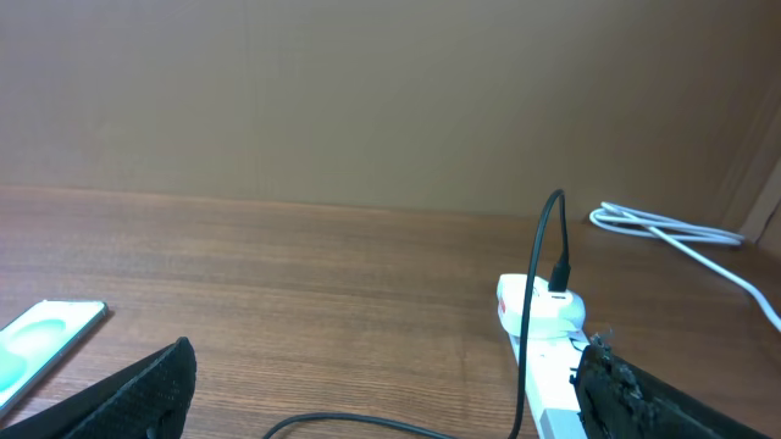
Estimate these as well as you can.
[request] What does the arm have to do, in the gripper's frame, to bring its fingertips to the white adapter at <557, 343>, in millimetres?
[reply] It's 144mm right, 164mm down and 190mm forward in the gripper's frame.
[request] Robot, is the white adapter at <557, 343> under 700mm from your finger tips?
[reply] Yes
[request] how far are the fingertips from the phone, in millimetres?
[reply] About 389mm straight-line.
